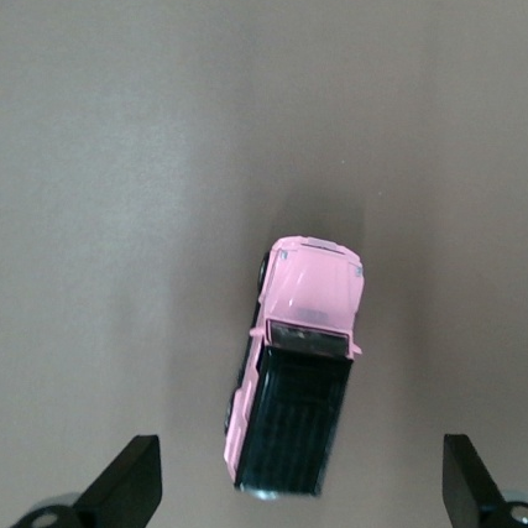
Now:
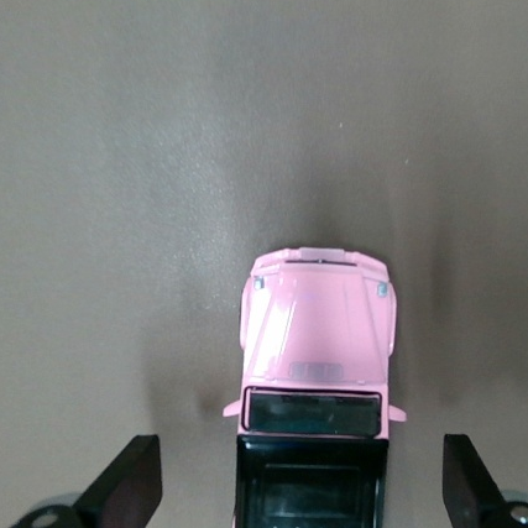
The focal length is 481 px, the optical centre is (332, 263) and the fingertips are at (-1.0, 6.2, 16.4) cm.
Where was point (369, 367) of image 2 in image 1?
[343, 318]
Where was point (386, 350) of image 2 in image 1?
[354, 309]
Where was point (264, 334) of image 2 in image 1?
[282, 288]
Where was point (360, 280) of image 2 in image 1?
[346, 264]
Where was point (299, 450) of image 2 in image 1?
[299, 360]
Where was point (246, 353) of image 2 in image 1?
[268, 298]
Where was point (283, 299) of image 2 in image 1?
[298, 268]
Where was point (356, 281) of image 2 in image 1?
[344, 264]
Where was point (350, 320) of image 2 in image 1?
[336, 288]
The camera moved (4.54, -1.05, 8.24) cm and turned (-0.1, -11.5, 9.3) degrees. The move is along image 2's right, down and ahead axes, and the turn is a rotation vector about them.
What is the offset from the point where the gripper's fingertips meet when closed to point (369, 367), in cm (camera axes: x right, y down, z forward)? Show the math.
Match in image 1: (343, 318)
Lens distortion: small
With the camera's turn undone = (343, 318) rotated by (0.1, 11.5, -9.3) degrees = (450, 308)
Shift in x = 450 − 369 = 81 px
Pixels from centre = 450 − 332 = 118 px
Depth = (focal length × move right − pixels from centre × move ahead) ÷ shift = (481 × 4.54 − 118 × 8.24) ÷ 81 = (2183.74 − 972.32) ÷ 81 = 1211.42 ÷ 81 = 15.0 cm
Right of the camera = (x − centre x) × depth ÷ focal length = (369 − 332) × 15.0 ÷ 481 = 1.2 cm
Down from the camera = (y − centre y) × depth ÷ focal length = (367 − 263) × 15.0 ÷ 481 = 3.2 cm
Offset = (right, down, depth) − fingertips = (1.2, 3.2, 15.0) − (-1.0, 6.2, 16.4) = (2.2, -3.0, -1.4) cm
Would closing now pinch that exact spot? no
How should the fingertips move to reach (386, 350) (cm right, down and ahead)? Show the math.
Match in image 1: (354, 309)
Lens distortion: small
With the camera's turn undone = (354, 309) rotated by (0.1, 11.5, -9.3) degrees = (460, 297)
Shift in x = 460 − 386 = 74 px
Pixels from centre = 460 − 332 = 128 px
Depth = (focal length × move right − pixels from centre × move ahead) ÷ shift = (481 × 4.54 − 128 × 8.24) ÷ 74 = (2183.74 − 1054.72) ÷ 74 = 1129.02 ÷ 74 = 15.3 cm
Right of the camera = (x − centre x) × depth ÷ focal length = (386 − 332) × 15.3 ÷ 481 = 1.7 cm
Down from the camera = (y − centre y) × depth ÷ focal length = (350 − 263) × 15.3 ÷ 481 = 2.8 cm
Offset = (right, down, depth) − fingertips = (1.7, 2.8, 15.3) − (-1.0, 6.2, 16.4) = (2.7, -3.4, -1.1) cm
Would closing now pinch that exact spot? no
